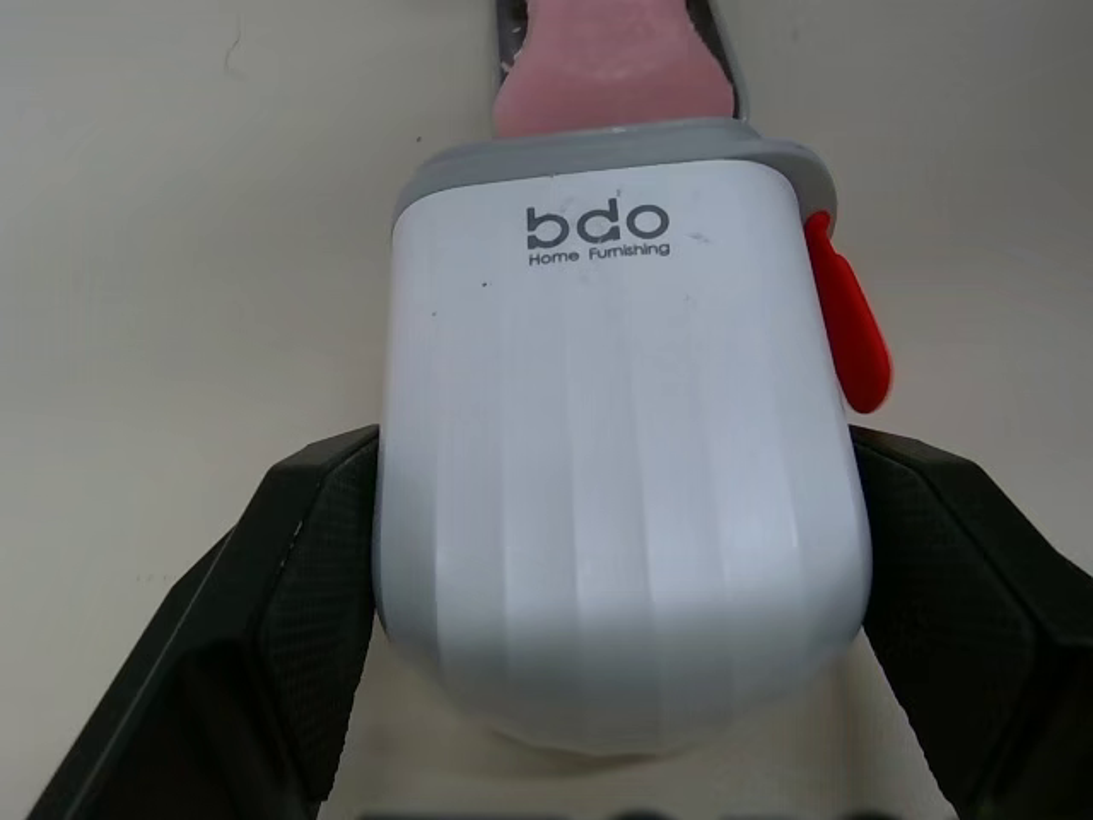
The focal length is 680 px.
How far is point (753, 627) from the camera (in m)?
0.07
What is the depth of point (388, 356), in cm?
9.2
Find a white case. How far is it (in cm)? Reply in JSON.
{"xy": [624, 545], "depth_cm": 7.1}
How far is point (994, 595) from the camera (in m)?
0.06
